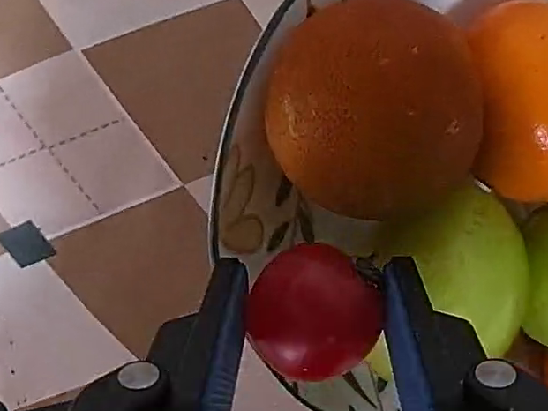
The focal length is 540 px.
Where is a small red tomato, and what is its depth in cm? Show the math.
Position in the image: (313, 311)
Edge pixels: (265, 363), (357, 268)
Size in pixels = sqrt((357 - 265)**2 + (363 - 268)**2) = 132 px
Real size ~ 2.9 cm
Distance from the camera = focal length * real size / size in pixels = 540 * 2.9 / 132 = 11.9 cm
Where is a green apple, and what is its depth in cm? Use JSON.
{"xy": [461, 282], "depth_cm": 12.7}
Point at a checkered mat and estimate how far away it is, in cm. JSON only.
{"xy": [148, 25], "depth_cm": 15.3}
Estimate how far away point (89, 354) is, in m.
0.15
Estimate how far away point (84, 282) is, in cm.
14.9
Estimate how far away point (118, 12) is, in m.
0.15
